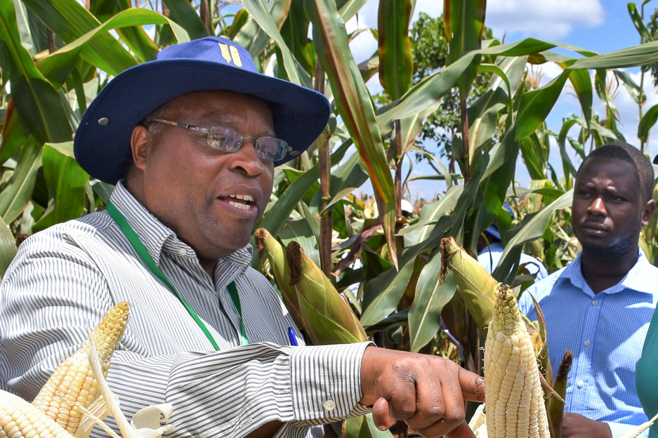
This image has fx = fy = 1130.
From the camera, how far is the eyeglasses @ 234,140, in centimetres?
140 centimeters
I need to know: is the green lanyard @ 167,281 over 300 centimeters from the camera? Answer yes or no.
No
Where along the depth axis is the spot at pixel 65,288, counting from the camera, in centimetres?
122 centimeters
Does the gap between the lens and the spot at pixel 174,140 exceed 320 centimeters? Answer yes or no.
No
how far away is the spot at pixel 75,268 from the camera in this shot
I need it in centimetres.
124 centimeters
